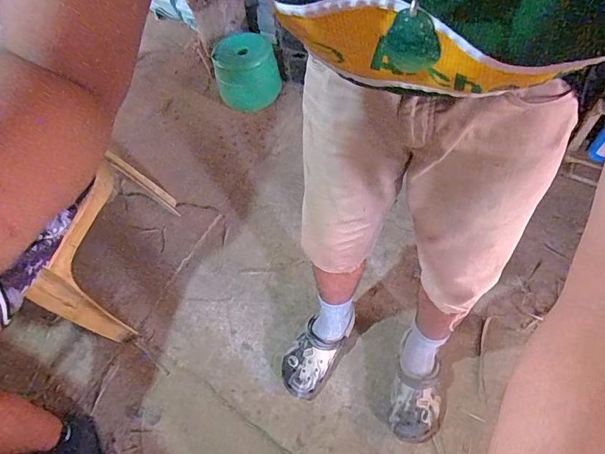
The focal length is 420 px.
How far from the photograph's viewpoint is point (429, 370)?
0.977 metres

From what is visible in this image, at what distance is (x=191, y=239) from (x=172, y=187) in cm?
19.1

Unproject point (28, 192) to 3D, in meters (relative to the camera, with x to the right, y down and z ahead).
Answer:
(-0.165, -0.021, 0.258)

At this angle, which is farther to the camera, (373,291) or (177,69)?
(177,69)

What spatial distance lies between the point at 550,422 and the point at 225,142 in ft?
4.718

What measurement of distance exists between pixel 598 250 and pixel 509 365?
941 millimetres

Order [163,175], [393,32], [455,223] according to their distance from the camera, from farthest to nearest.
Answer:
1. [163,175]
2. [455,223]
3. [393,32]

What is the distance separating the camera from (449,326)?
2.662 feet

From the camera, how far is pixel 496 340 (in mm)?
1097

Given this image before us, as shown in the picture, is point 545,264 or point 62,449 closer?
point 62,449

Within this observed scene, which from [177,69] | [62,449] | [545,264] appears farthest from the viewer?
[177,69]

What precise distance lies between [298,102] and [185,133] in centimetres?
44.0

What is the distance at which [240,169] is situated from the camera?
1491mm

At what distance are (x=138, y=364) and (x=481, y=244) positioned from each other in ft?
3.078

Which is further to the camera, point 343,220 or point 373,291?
point 373,291

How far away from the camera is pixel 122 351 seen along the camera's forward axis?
1.147m

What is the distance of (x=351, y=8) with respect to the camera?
0.279 metres

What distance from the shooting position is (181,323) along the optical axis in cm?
119.4

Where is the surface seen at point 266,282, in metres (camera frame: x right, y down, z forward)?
(-0.105, 0.163, 1.238)

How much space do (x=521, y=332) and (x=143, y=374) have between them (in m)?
1.002

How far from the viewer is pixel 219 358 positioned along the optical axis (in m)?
1.129

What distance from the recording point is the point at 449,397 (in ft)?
3.386

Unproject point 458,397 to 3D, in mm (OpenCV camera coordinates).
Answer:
(385, 421, 1031)
